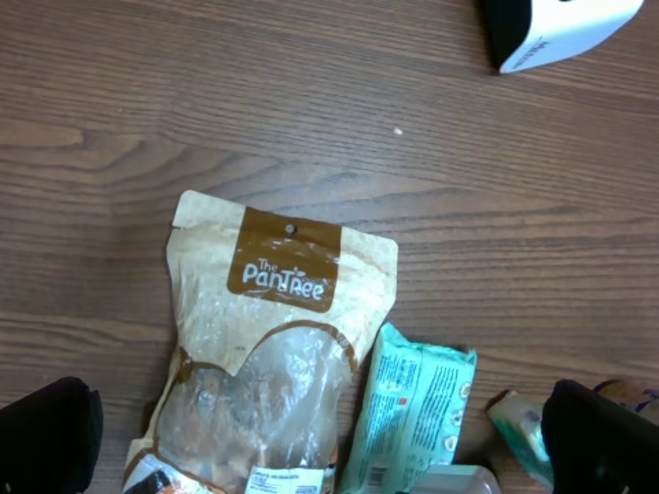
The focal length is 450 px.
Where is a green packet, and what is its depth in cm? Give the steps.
Position in the image: (408, 427)
Edges: (362, 407), (458, 431)
Size in the image = √((458 − 362)² + (431 − 407)²) = 99 px
Actual size ≈ 7.1 cm
Depth = focal length × actual size / size in the image = 450 × 7.1 / 99 = 32.3 cm
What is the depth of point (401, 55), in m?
0.329
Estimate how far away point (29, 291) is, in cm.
28.6
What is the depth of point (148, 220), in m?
0.299
